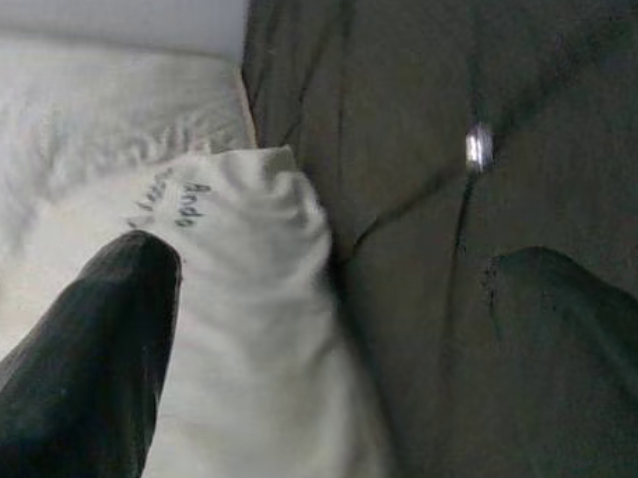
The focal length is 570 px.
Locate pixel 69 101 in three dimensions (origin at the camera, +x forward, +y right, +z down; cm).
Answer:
(99.4, -44.8, -24.7)

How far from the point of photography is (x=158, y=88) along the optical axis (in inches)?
43.25

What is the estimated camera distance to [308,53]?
653 mm

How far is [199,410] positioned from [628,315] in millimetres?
277

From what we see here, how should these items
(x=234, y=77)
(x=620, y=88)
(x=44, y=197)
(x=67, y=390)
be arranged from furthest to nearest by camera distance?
(x=234, y=77) > (x=44, y=197) > (x=620, y=88) > (x=67, y=390)

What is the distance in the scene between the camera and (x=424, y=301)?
0.327 metres

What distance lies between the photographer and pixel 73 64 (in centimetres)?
112.5

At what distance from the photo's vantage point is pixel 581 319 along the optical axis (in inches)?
3.09

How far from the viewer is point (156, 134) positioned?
95.1 centimetres

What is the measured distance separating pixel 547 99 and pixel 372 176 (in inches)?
7.61

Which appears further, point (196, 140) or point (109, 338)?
point (196, 140)

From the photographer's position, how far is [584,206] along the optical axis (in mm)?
212

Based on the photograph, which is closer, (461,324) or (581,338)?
(581,338)

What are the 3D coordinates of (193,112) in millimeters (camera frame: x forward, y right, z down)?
(1043, -233, -234)

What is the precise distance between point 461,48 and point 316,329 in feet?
0.677

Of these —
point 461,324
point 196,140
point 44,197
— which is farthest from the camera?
point 196,140

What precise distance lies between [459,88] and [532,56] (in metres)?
0.060

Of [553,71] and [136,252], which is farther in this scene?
[553,71]

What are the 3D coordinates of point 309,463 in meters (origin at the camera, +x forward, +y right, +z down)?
(0.309, -0.005, 0.122)

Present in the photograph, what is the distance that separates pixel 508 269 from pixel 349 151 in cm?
38.6

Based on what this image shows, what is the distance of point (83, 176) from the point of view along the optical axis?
0.811 m

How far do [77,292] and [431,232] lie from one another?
268 millimetres

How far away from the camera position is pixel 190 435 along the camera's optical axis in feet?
1.001
